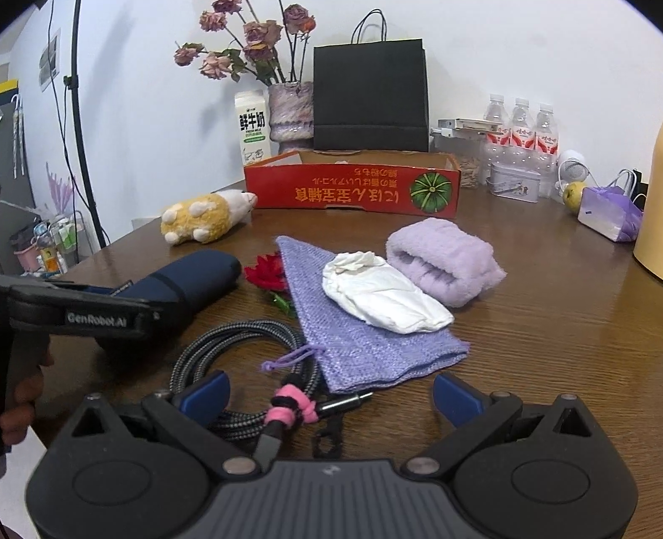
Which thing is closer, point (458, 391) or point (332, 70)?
point (458, 391)

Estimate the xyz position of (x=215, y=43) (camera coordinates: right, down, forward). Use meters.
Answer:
(-0.356, -0.718, 0.741)

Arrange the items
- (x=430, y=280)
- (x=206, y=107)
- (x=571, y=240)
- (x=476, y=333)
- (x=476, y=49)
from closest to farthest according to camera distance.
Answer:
(x=476, y=333)
(x=430, y=280)
(x=571, y=240)
(x=476, y=49)
(x=206, y=107)

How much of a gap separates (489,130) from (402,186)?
0.938ft

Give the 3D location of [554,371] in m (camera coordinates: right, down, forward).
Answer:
(0.147, 0.063, 0.159)

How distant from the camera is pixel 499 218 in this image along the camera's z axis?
433 millimetres

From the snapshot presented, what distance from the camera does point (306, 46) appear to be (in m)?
0.67

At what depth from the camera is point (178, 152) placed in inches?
38.28

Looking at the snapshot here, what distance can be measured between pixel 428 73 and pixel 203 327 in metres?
0.73

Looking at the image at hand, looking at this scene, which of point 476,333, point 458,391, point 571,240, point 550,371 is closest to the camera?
point 458,391

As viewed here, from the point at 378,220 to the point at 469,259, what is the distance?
218mm

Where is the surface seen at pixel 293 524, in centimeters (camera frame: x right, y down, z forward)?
(-0.6, 4.0, 3.7)

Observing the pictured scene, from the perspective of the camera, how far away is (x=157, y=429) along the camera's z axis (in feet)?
0.22

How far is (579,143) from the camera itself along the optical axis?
1.749 feet

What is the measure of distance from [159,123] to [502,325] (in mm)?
1214

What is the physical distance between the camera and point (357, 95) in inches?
23.91

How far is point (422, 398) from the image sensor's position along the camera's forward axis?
0.503 ft

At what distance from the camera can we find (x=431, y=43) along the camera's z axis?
0.58m

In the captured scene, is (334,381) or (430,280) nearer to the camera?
(334,381)

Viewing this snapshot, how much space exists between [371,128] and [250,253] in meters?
0.44

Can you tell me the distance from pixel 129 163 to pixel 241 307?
1.25m

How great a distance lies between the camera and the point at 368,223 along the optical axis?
407 millimetres

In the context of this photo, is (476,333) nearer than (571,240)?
Yes
